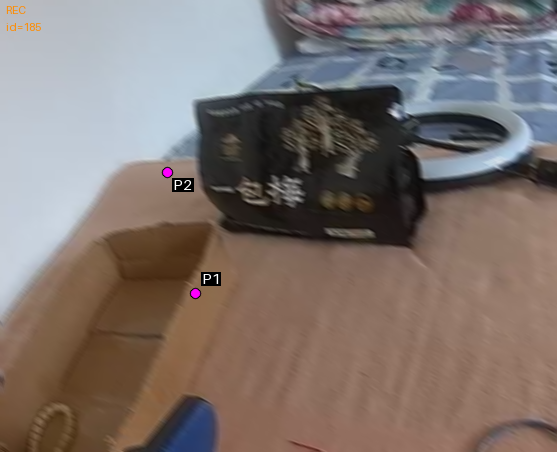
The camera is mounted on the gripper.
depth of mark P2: 70.6 cm
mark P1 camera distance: 36.1 cm
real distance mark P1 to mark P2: 38.9 cm
